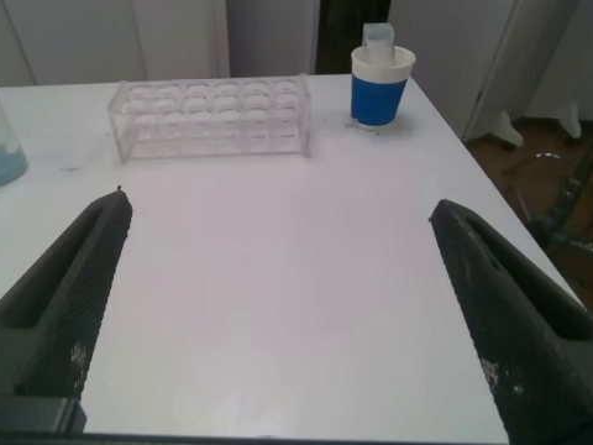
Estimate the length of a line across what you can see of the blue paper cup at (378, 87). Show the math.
Physical span ~ 6.3 cm
Edge pixels: (352, 87), (404, 87)
Span in pixels = 404 - 352 = 52 px
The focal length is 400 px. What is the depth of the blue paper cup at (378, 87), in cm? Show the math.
Depth = focal length * physical span / span in pixels = 400 * 6.3 / 52 = 48.5 cm
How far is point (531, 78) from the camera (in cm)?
165.5
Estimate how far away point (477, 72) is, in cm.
148.8
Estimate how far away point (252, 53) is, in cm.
130.2
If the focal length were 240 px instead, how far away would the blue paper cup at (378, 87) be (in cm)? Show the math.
Depth = focal length * physical span / span in pixels = 240 * 6.3 / 52 = 29.1 cm
